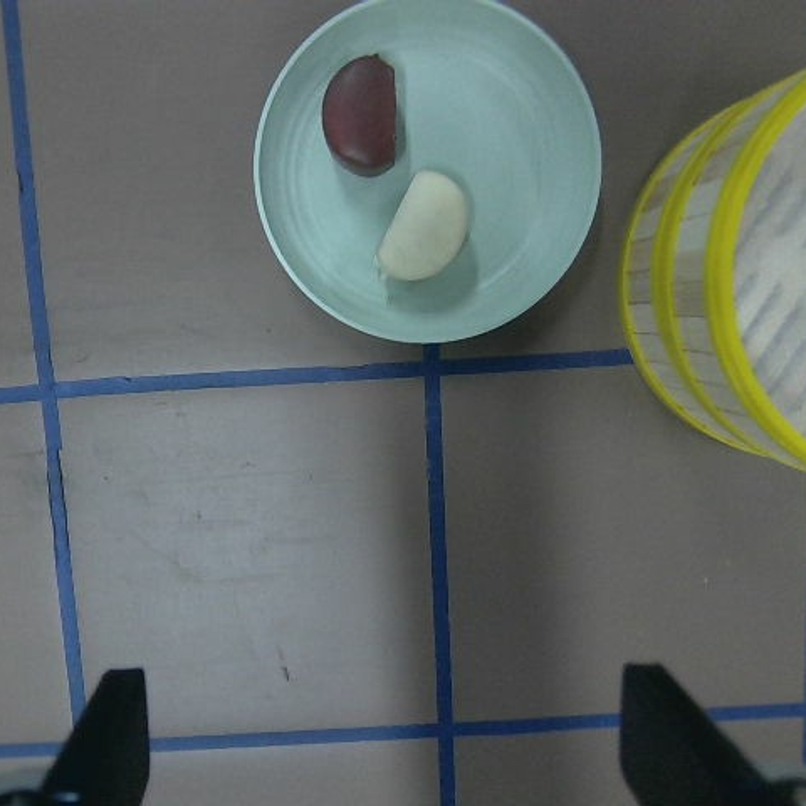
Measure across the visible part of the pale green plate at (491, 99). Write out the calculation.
True size ≈ 19.8 cm
Edges: (254, 171), (600, 171)
Apparent size = 600 - 254 = 346 px
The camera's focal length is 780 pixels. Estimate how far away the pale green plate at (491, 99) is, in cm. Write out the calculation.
Distance from the camera = focal length × true size / apparent size = 780 × 19.8 / 346 = 44.6 cm
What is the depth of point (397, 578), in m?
0.500
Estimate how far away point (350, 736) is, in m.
0.514
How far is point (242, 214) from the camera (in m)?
0.474
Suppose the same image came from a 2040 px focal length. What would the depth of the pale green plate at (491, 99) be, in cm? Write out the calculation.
Distance from the camera = focal length × true size / apparent size = 2040 × 19.8 / 346 = 116.7 cm
